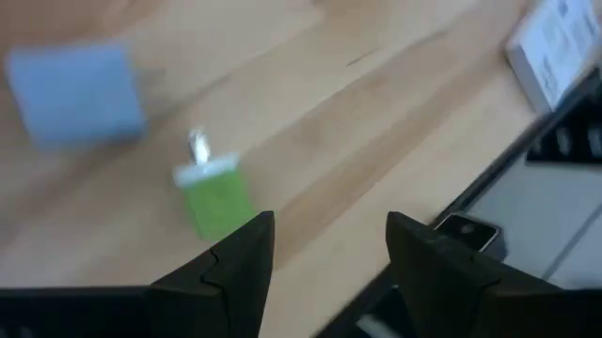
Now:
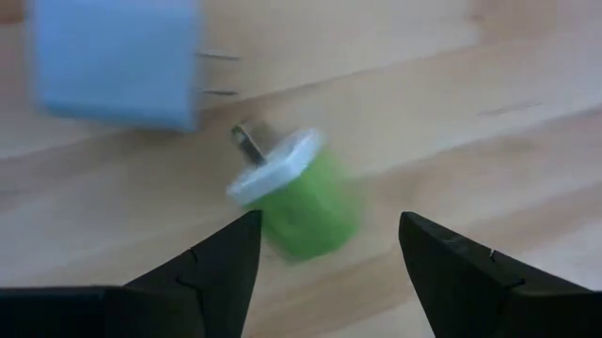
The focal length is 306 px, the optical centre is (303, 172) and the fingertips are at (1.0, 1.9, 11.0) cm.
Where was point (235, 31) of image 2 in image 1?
[152, 55]
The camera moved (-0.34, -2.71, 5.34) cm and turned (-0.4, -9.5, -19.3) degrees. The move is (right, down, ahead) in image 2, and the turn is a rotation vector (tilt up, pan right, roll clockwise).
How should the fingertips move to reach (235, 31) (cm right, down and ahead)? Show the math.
Match in image 1: (152, 55)
Lens distortion: small, but the shift is too small to rely on once the turn is undone
Estimated depth ≈ 11.9 cm
Right of the camera = (x − centre x) × depth / focal length = (235 − 303) × 11.9 / 306 = -2.6 cm
Down from the camera = (y − centre y) × depth / focal length = (31 − 172) × 11.9 / 306 = -5.5 cm
Offset = (right, down, depth) − fingertips = (-2.6, -5.5, 11.9) − (1.0, 1.9, 11.0) = (-3.6, -7.4, 0.9) cm
Would the fingertips close on that exact spot? no
